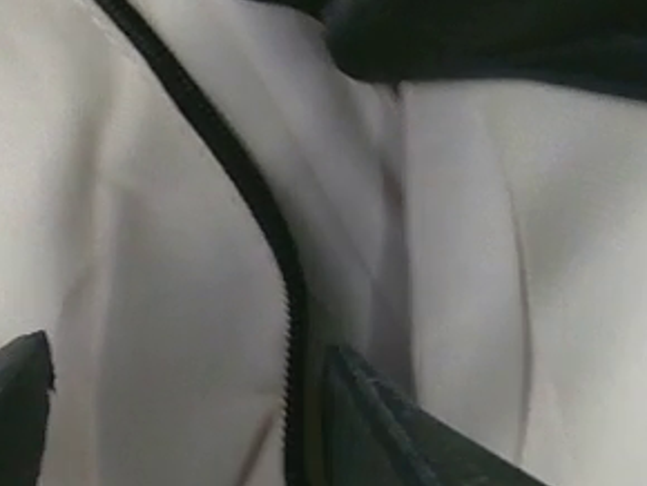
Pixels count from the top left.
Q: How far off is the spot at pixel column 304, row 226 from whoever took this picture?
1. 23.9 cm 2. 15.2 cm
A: 2.
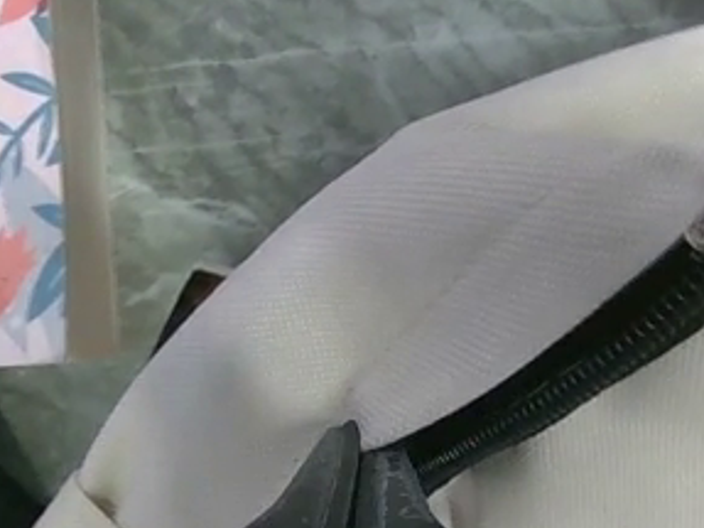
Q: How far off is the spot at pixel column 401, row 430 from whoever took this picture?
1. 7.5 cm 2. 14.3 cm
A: 2.
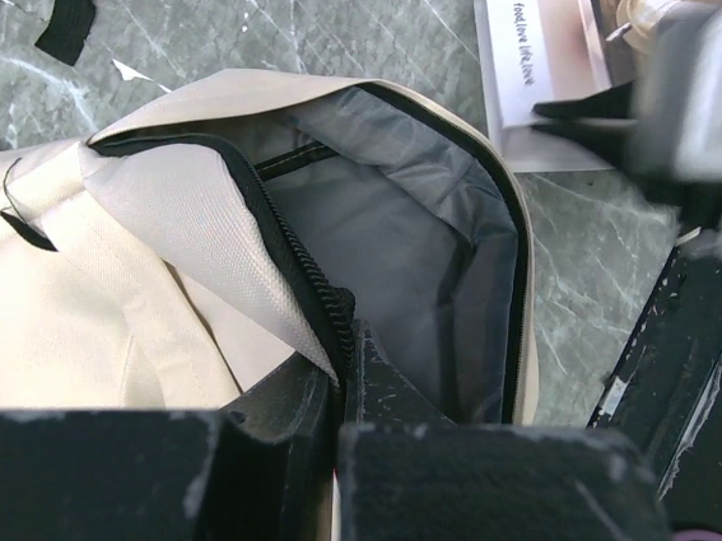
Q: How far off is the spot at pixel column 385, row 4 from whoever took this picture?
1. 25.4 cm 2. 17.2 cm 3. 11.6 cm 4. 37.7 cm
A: 4.
